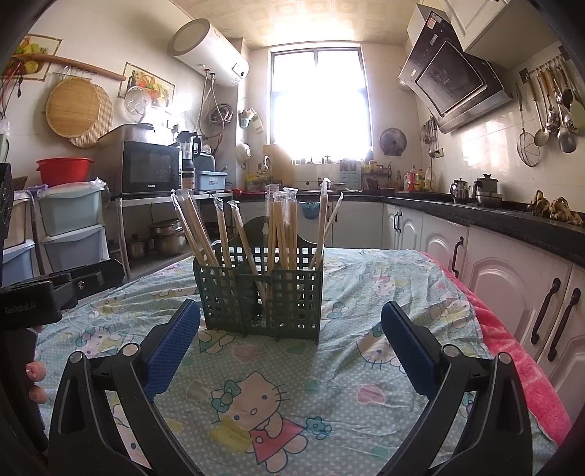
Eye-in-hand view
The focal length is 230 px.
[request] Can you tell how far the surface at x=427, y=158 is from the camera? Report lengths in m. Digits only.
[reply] 1.78
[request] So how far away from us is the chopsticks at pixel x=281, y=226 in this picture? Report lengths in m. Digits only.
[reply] 0.32
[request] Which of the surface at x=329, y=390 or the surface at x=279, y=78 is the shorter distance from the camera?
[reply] surface at x=329, y=390
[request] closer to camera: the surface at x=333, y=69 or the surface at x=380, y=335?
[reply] surface at x=380, y=335
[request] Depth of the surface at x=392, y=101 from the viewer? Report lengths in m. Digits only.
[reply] 1.91
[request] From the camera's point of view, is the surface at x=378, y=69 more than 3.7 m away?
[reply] no
